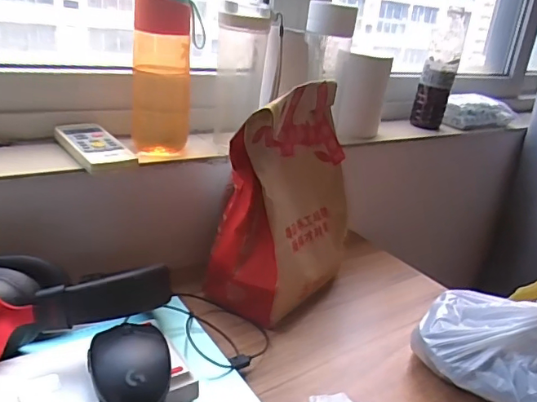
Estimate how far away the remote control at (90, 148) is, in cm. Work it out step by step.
Opposite edges: (54, 128), (138, 164)
Real span parallel to the image plane: about 10.8 cm
Span in pixels = sqrt((138 - 54)^2 + (164 - 128)^2) = 91 px
Focal length: about 500 px
Depth = focal length * real span / span in pixels = 500 * 10.8 / 91 = 59.3 cm
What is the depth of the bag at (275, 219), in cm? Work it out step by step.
Opposite edges: (308, 82), (263, 326)
Real span parallel to the image plane: about 31.6 cm
Span in pixels = sqrt((308 - 263)^2 + (326 - 82)^2) = 248 px
Depth = focal length * real span / span in pixels = 500 * 31.6 / 248 = 63.7 cm
